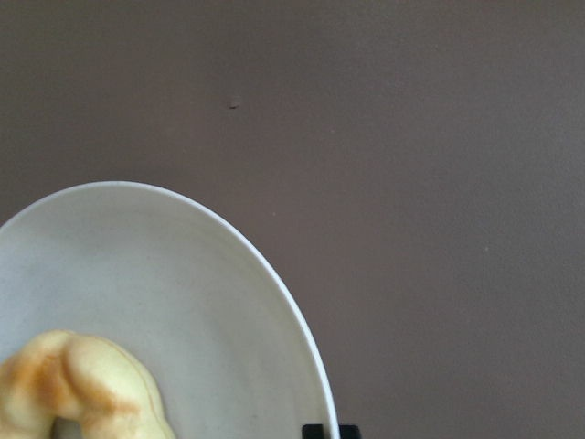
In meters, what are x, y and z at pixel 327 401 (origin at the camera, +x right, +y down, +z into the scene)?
(0.013, 0.070, 0.161)

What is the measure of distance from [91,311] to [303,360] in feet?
0.307

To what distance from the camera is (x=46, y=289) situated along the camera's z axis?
0.602 feet

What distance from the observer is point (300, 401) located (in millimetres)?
161

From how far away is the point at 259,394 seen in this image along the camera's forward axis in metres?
0.165

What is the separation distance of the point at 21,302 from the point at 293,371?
4.82 inches

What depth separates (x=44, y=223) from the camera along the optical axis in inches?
7.09

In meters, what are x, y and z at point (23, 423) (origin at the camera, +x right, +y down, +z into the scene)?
(-0.101, 0.077, 0.157)

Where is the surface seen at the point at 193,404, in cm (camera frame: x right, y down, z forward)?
(-4.0, 7.5, 16.8)

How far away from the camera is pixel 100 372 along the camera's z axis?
157mm

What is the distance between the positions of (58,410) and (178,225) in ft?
0.267

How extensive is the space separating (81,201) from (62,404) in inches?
3.12

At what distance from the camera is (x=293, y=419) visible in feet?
0.525

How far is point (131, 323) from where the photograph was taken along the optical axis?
0.178 meters

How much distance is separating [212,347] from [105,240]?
0.213 feet

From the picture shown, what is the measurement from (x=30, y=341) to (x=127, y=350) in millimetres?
36

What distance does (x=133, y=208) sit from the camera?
6.94 inches

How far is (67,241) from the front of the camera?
0.596 ft
